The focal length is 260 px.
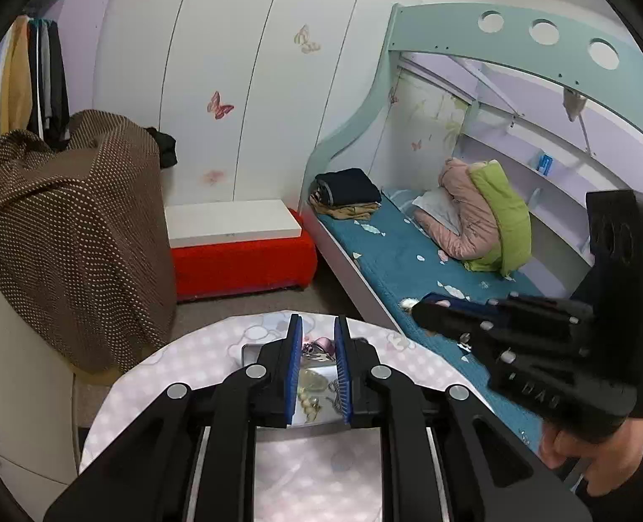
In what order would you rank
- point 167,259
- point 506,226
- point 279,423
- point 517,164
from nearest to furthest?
point 279,423 < point 167,259 < point 506,226 < point 517,164

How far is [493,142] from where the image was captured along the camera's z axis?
135.3cm

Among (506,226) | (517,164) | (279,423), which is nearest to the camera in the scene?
(279,423)

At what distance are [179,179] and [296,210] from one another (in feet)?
2.257

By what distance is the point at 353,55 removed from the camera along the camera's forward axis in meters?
0.988

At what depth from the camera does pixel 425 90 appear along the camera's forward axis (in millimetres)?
1239

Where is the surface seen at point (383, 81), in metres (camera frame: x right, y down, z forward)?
(0.337, -0.965, 1.113)

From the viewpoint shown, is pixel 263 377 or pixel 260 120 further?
pixel 260 120

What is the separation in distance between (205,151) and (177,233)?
41.0 centimetres

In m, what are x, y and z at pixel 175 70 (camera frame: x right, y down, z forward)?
(-0.614, -0.805, 0.728)

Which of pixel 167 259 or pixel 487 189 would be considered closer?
pixel 167 259

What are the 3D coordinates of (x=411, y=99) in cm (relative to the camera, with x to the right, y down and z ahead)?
(54.7, -96.8, 126.0)

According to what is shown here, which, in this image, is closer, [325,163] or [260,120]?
[260,120]

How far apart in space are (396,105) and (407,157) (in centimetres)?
37.3

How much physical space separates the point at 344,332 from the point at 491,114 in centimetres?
205.6

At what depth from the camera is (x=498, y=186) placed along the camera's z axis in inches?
42.22

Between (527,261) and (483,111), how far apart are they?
1153 mm

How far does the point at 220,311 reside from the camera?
1.168 m

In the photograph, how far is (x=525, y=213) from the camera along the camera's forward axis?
1.058 metres

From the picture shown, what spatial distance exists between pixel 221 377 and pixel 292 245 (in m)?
0.913

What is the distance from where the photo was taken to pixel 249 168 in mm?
1198

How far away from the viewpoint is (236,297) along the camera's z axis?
4.129 feet

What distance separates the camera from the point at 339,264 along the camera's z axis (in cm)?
113.3
